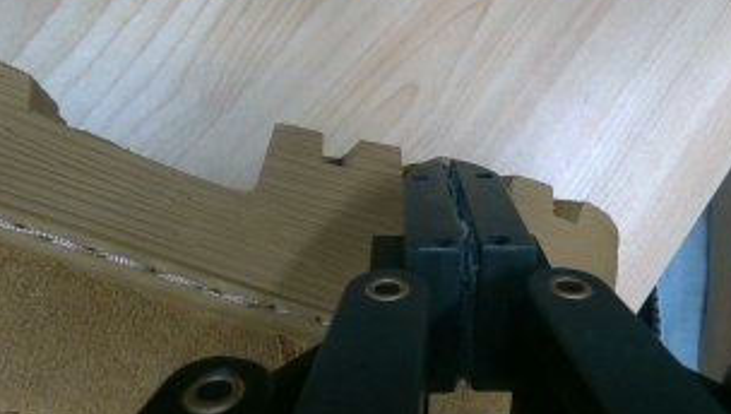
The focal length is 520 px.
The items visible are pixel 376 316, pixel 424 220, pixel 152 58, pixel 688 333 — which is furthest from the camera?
pixel 688 333

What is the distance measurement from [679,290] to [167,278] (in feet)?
0.848

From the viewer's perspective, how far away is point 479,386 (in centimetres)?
8.8

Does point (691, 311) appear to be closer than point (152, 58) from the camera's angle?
No

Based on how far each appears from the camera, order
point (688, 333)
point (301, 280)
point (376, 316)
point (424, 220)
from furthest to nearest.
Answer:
point (688, 333) → point (301, 280) → point (424, 220) → point (376, 316)

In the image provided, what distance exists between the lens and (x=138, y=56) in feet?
0.656

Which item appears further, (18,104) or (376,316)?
(18,104)

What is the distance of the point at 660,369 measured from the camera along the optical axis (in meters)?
0.057

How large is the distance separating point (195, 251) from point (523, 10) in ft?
0.536

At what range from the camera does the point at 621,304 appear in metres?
0.070

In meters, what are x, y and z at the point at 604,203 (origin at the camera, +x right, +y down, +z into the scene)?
(0.098, -0.001, 0.206)

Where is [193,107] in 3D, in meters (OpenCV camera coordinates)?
(-0.063, -0.037, 0.199)

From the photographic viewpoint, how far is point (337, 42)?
20.6 cm

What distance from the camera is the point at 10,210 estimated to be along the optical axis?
4.76 inches

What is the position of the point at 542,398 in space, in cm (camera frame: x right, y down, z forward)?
(2.6, 2.8, 7.4)

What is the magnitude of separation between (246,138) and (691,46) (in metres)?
0.192

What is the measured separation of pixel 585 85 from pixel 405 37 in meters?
0.077

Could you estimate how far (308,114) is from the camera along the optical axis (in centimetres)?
20.2

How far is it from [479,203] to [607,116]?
5.47 inches

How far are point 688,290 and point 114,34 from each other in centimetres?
29.5

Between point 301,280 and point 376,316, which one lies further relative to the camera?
point 301,280

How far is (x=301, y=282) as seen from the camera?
0.406 ft

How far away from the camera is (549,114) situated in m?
0.208
